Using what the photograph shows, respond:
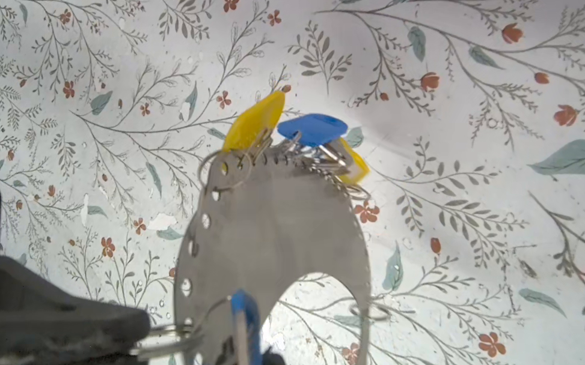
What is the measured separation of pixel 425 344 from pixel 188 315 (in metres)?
0.219

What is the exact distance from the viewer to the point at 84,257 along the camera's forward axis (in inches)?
15.65

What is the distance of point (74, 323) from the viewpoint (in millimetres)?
81

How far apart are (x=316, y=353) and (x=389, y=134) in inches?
6.29

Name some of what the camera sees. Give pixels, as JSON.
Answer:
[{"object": "blue key", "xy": [243, 314]}]

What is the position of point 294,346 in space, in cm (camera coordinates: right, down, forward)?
(-0.1, 11.5, 31.8)

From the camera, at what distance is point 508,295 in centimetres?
26.9

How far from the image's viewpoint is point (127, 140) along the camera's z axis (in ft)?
1.232

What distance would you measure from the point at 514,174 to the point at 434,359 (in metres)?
0.123

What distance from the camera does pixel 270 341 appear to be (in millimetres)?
325

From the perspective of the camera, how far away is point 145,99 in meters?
0.366

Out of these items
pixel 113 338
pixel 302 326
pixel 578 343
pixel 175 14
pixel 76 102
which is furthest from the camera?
pixel 76 102

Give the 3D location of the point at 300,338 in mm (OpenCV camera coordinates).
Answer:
(4, 108, 316)

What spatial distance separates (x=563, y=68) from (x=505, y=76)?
30 millimetres

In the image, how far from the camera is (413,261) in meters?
0.287

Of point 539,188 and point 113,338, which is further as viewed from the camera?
point 539,188

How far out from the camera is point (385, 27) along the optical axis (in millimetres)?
287

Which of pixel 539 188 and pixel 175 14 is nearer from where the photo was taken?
pixel 539 188
